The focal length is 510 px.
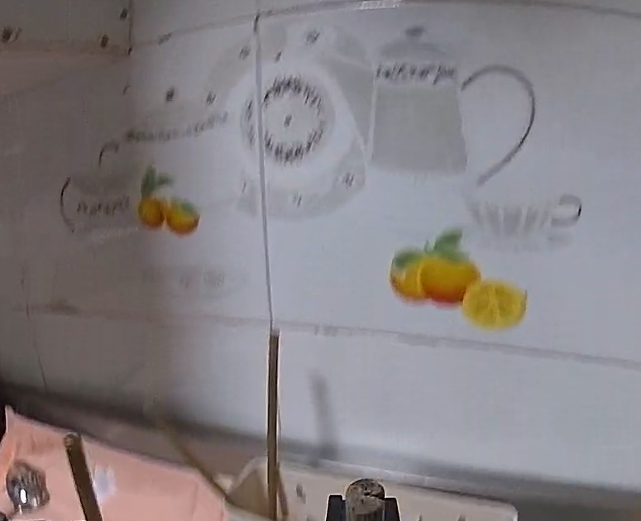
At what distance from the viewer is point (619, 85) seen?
0.282 meters

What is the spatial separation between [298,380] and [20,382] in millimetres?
413

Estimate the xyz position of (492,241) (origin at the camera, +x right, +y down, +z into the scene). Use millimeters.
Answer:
(117, -17, 338)

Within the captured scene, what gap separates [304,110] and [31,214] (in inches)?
12.88

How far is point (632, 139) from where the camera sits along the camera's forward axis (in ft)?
0.941

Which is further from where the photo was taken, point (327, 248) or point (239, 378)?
point (239, 378)

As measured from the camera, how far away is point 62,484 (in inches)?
19.86

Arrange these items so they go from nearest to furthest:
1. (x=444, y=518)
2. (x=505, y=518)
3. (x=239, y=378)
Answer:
(x=505, y=518) < (x=444, y=518) < (x=239, y=378)

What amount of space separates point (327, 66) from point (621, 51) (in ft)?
0.660

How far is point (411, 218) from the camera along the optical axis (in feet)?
1.167

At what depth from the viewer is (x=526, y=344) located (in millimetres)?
343

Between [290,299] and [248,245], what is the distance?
56mm

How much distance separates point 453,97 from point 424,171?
0.184 feet

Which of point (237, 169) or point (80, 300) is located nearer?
point (237, 169)

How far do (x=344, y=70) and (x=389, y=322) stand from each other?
0.621 feet

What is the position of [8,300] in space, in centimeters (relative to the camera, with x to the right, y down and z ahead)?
(-38.2, 2.7, 54.2)

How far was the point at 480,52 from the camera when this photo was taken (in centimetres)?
31.3

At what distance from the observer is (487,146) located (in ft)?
1.068

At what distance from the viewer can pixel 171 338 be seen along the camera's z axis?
0.458 meters

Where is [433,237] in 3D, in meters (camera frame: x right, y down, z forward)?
(0.078, -0.017, 0.352)

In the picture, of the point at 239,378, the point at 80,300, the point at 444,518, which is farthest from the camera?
the point at 80,300

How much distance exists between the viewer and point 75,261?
0.483 meters

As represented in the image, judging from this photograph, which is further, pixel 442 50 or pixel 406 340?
pixel 406 340
